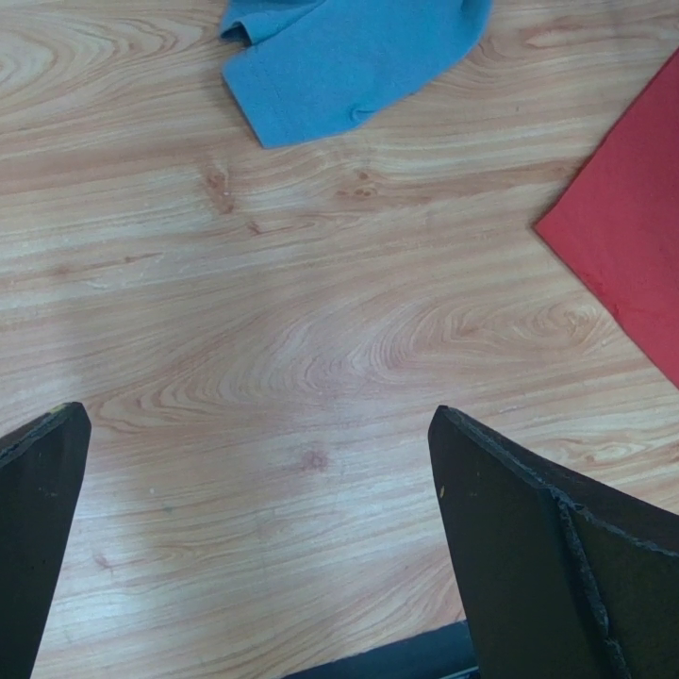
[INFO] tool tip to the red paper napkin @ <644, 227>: 15.2 inches.
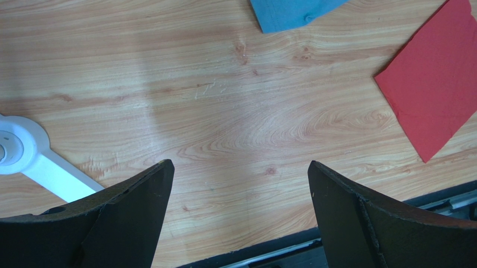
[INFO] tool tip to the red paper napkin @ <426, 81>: 15.6 inches.
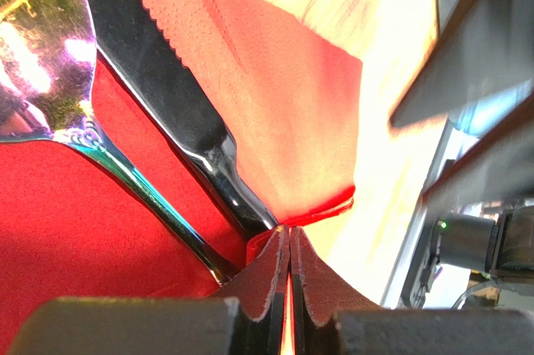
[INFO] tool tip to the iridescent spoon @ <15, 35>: 4.2 inches.
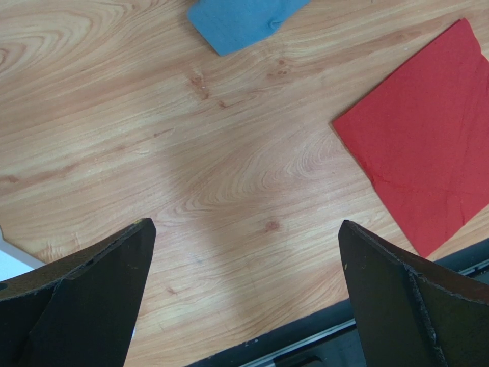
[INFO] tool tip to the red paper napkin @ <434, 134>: 13.0 inches.
